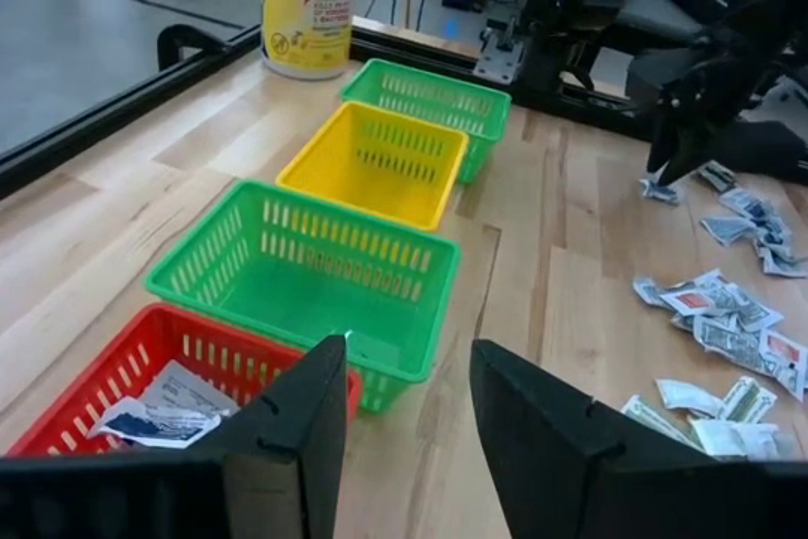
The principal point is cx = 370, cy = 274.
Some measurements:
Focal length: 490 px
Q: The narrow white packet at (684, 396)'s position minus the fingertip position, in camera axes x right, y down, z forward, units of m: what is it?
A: 0.192, 0.059, 0.200
